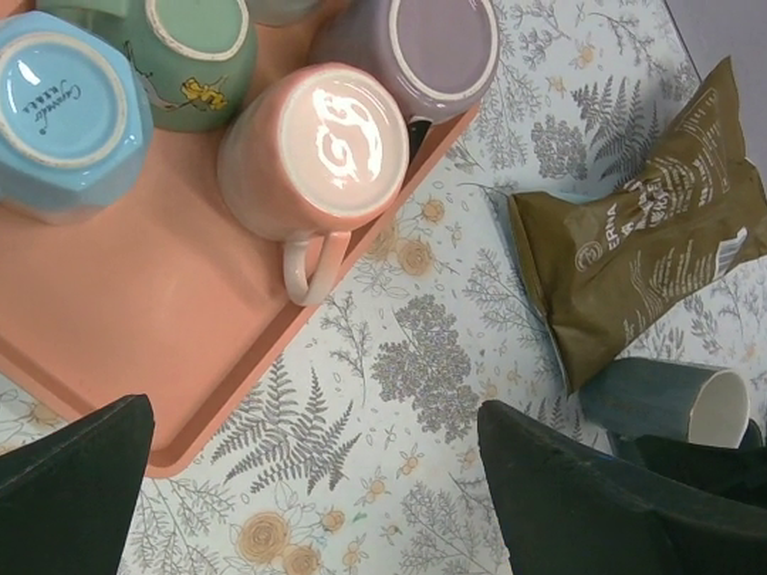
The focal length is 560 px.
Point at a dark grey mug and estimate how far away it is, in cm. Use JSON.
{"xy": [691, 403], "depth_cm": 42.5}
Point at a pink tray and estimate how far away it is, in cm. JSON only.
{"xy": [154, 298], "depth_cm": 33.5}
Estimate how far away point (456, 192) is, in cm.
43.7
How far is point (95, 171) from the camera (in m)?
0.211
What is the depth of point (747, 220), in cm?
50.2
